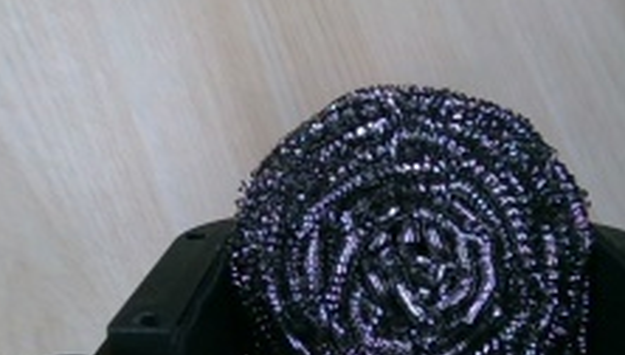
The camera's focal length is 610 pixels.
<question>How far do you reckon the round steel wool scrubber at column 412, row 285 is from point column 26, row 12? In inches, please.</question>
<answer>Around 5 inches.</answer>
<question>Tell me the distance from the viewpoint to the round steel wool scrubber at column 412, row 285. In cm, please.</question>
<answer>It's roughly 7 centimeters from the lens.</answer>
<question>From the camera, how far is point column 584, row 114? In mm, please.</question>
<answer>Roughly 141 millimeters.</answer>
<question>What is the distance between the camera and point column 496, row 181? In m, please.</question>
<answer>About 0.07 meters from the camera.</answer>
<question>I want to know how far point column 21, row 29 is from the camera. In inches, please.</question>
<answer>Roughly 6 inches.</answer>
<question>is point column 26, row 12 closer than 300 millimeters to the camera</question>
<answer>Yep.</answer>
